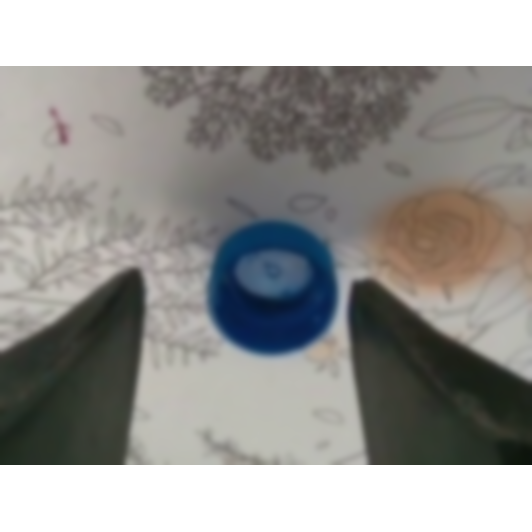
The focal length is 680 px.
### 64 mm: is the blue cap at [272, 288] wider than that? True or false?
False.

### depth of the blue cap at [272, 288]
Roughly 167 mm.

